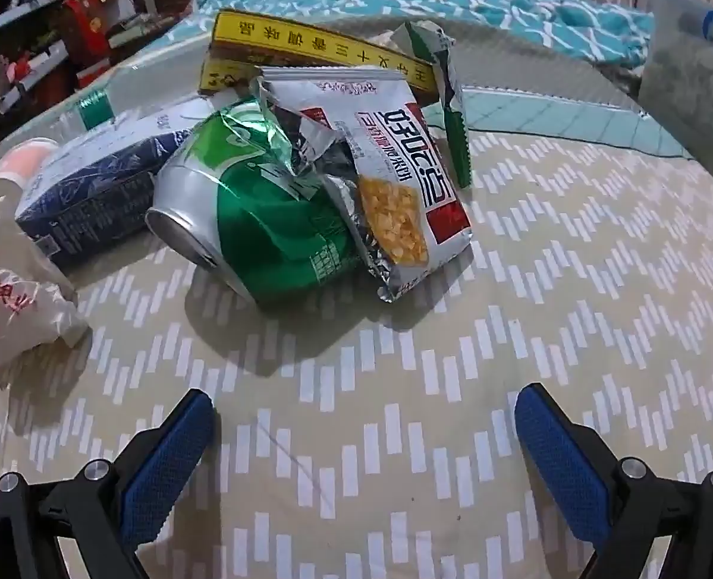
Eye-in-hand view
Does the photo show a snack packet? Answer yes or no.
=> Yes
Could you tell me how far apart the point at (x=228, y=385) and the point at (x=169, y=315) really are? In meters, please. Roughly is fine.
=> The distance is about 0.04m.
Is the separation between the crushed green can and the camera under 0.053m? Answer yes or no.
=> No
